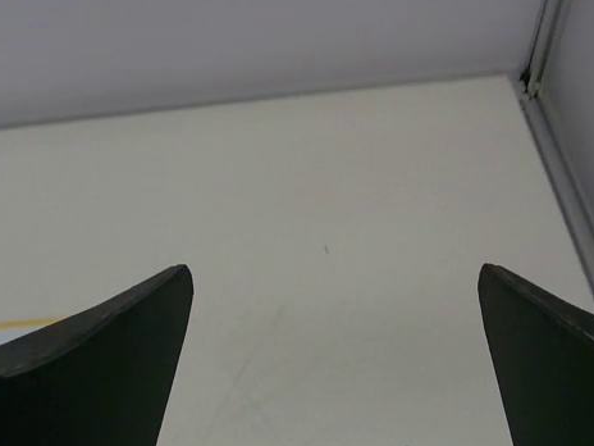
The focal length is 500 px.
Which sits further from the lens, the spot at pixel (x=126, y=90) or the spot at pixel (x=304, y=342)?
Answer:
the spot at pixel (x=126, y=90)
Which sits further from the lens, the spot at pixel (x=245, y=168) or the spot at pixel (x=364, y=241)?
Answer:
the spot at pixel (x=245, y=168)
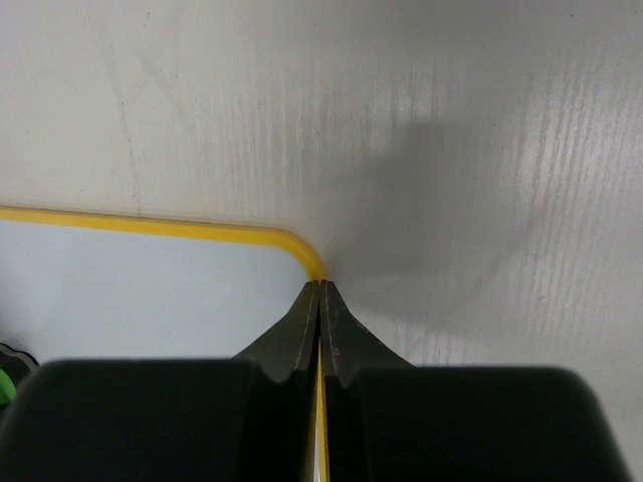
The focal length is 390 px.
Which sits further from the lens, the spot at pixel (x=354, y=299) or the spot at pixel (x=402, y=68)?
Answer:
the spot at pixel (x=354, y=299)
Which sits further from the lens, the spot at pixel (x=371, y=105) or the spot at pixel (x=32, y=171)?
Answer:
the spot at pixel (x=32, y=171)
